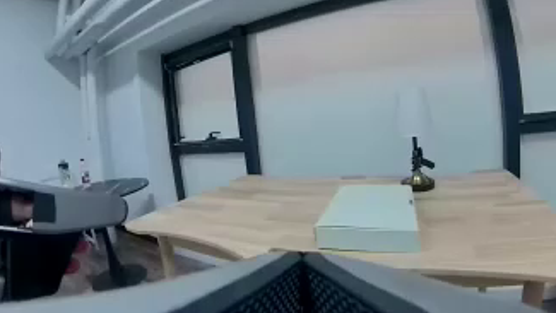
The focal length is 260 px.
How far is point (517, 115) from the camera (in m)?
1.138
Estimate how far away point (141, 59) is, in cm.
199.0
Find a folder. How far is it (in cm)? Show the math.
Pixel: (368, 218)
Edges: (320, 218), (416, 218)
Size in pixels = 416 - 320 = 96 px
True size ≈ 23.2 cm
Distance from the camera = focal length * true size / size in pixels = 260 * 23.2 / 96 = 62.8 cm
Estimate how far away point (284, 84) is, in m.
1.747
